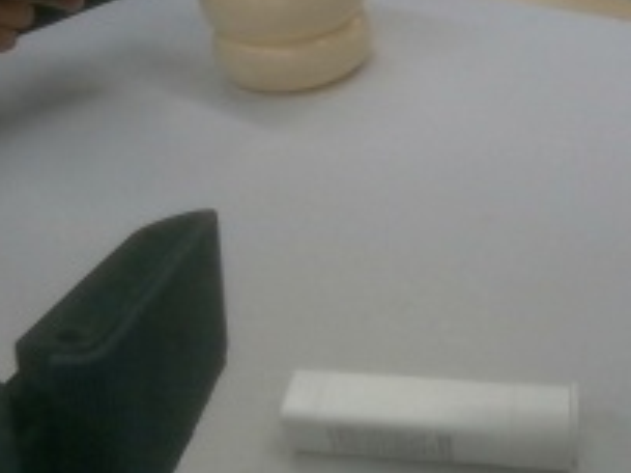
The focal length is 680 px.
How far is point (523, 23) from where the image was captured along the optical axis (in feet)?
1.50

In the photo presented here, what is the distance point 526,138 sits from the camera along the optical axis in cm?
34.7

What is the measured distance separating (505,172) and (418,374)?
13.1cm

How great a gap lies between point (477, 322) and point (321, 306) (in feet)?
0.20

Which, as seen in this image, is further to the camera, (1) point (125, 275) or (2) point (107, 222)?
(2) point (107, 222)

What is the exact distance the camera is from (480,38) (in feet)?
1.46

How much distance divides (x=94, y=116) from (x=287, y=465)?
0.29m

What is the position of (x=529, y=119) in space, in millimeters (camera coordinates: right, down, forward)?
(119, -65, 361)

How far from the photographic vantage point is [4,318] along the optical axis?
0.30 metres

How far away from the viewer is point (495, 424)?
19.5 cm

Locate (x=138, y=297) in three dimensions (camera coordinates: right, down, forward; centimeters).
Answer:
(-1.9, 0.7, 7.9)

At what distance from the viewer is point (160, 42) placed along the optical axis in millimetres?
513

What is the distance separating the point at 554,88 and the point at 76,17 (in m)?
0.40

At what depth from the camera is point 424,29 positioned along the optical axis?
46.8 cm

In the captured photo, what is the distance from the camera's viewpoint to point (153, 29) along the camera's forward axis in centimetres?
53.6

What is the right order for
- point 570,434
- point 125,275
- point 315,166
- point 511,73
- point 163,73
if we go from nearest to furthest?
1. point 125,275
2. point 570,434
3. point 315,166
4. point 511,73
5. point 163,73

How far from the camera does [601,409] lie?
216mm

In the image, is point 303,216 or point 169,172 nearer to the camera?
point 303,216

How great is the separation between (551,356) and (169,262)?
0.610 ft

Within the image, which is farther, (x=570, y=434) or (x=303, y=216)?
(x=303, y=216)

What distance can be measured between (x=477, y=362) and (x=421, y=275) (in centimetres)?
5.2

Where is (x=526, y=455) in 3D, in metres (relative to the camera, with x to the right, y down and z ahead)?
(0.063, 0.065, 0.196)

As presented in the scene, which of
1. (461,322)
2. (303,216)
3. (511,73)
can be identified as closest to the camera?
(461,322)
